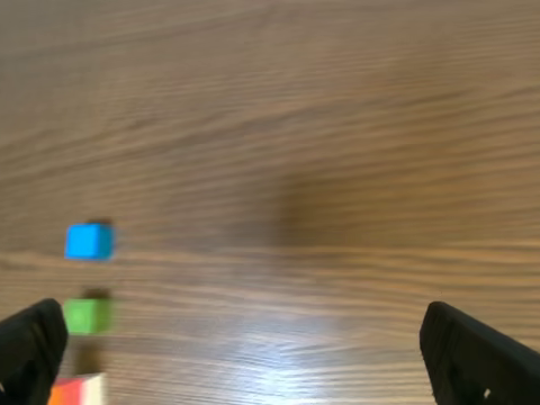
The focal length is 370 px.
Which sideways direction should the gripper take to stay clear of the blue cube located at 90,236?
Right
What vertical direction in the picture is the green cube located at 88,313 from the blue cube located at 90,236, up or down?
Down
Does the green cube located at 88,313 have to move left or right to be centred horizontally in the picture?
Right
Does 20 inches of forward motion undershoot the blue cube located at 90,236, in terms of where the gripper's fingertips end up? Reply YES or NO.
NO
